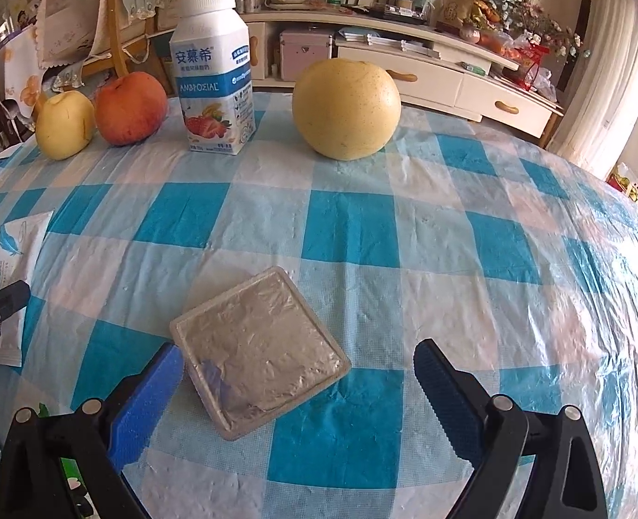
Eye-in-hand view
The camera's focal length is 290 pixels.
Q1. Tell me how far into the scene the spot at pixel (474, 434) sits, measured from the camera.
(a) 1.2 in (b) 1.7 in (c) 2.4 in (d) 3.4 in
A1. c

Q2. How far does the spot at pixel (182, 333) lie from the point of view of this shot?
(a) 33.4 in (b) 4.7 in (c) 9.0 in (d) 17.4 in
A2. b

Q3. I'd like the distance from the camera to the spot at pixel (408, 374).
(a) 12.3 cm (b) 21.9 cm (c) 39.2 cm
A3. a

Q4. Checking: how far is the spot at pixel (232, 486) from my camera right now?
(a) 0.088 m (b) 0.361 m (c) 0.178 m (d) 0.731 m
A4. a

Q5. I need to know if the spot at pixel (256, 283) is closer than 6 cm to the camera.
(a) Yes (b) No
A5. b

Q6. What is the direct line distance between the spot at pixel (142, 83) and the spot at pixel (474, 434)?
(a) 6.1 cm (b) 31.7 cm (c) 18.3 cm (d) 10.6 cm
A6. b

